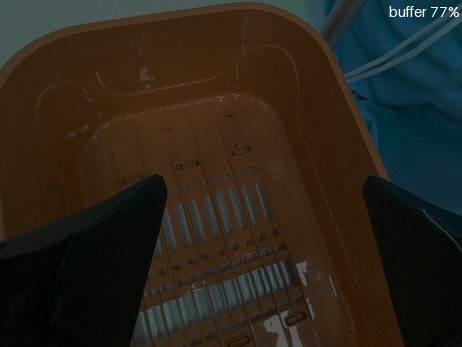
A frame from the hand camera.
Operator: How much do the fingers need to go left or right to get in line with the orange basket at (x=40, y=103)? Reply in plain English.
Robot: 7.6 inches to the left, roughly.
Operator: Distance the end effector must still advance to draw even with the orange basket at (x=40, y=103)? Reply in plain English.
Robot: Something like 5.0 inches.
